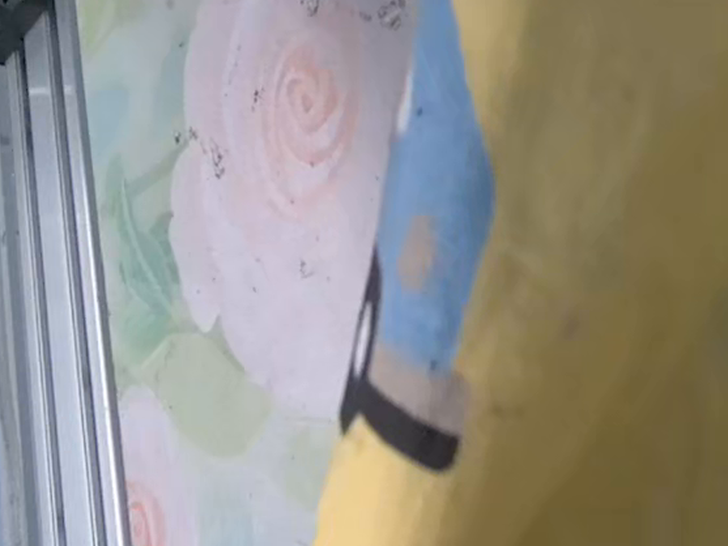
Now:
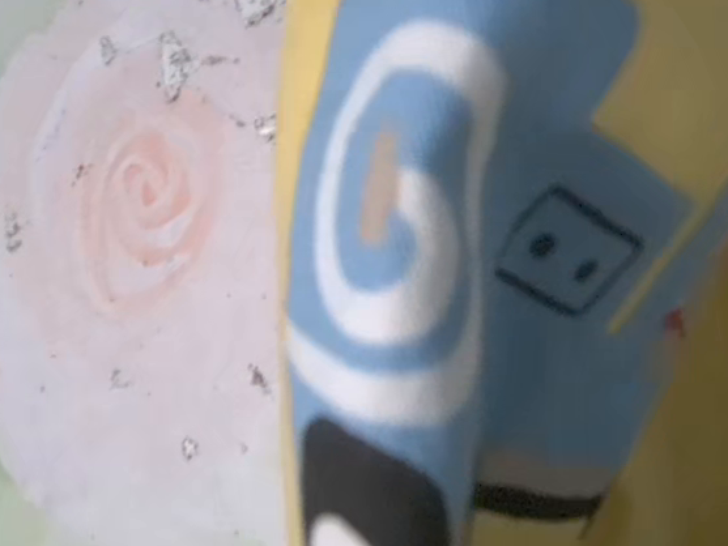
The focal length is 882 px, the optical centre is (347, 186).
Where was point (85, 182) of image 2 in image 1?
[261, 104]
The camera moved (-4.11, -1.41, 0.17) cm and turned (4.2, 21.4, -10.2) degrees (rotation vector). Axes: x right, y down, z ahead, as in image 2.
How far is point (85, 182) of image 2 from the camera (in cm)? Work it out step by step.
Same point in image 1: (261, 104)
Lens distortion: small
Without the rotation = (261, 104) rotated by (-4.2, -21.4, 10.2) degrees = (-86, 117)
Shift in x = -86 - 85 = -171 px
Pixels from centre = -86 - 347 = -433 px
Depth = (focal length * move right - pixels from centre * move ahead) / shift = (882 * (-4.11) - (-433) * 0.17) / (-171) = (-3625.02 - (-73.61)) / (-171) = -3551.41 / (-171) = 20.8 cm
